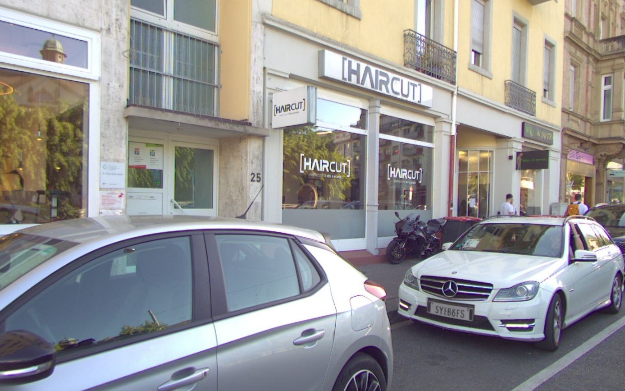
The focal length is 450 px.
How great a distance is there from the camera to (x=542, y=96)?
1746 centimetres

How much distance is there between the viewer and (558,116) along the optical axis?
18.7 metres

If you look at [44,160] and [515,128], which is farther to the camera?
[515,128]

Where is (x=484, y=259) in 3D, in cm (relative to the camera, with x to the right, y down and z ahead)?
(203, 74, 551)

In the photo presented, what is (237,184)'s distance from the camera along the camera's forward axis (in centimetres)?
785

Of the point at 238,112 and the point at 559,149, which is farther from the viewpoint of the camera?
the point at 559,149

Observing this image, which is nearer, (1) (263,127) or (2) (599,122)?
(1) (263,127)

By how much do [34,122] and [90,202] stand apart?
4.04 metres

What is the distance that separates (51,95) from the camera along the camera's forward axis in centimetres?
770

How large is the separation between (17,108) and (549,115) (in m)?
17.7

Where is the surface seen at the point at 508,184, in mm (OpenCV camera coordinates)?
(6645, -363, 15955)

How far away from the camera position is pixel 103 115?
5854mm

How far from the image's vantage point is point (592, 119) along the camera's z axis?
71.0 feet

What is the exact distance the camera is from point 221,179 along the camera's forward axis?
815cm

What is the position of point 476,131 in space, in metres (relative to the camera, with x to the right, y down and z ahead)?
(5.57, -2.09, 15.95)

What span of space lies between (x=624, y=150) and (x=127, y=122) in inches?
973

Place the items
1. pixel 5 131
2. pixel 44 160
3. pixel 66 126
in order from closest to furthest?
pixel 66 126
pixel 44 160
pixel 5 131

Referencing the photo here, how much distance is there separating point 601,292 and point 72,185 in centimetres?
778

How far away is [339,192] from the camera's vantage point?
1645cm

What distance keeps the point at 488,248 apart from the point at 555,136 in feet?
46.4

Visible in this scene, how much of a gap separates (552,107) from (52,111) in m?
17.4

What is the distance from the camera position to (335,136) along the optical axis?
16.5m

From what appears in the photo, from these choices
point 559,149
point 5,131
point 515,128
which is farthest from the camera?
point 559,149
